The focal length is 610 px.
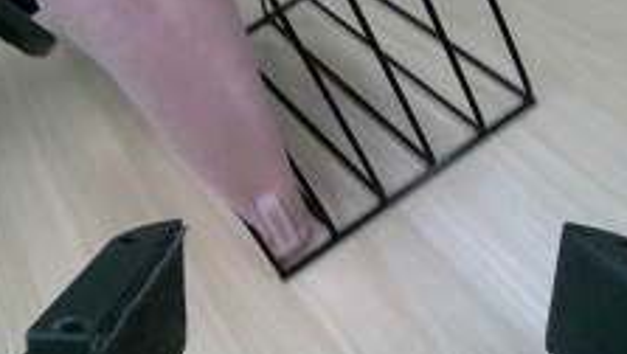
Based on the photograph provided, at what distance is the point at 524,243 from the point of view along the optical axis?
0.896ft

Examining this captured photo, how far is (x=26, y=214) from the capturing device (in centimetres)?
38.1

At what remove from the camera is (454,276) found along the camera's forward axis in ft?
0.895

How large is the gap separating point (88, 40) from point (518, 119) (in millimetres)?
209

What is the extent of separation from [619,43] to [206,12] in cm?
22.3

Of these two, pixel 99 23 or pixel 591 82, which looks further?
pixel 591 82

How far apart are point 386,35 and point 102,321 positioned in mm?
333

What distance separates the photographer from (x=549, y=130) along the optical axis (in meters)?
0.304

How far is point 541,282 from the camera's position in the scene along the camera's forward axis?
10.23 inches

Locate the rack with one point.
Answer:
(389, 60)

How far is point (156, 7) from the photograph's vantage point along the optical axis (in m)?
0.218

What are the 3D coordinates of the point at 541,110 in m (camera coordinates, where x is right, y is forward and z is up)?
(0.116, 0.314, 0.033)

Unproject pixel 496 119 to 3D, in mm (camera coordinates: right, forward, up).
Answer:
(94, 318, 29)

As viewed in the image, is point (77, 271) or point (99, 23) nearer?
point (99, 23)

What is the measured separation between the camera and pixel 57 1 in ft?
0.681

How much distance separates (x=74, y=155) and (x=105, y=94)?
5.3 cm

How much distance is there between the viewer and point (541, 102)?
31.7 centimetres

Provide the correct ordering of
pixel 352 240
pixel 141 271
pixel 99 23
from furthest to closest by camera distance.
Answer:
pixel 352 240 → pixel 99 23 → pixel 141 271
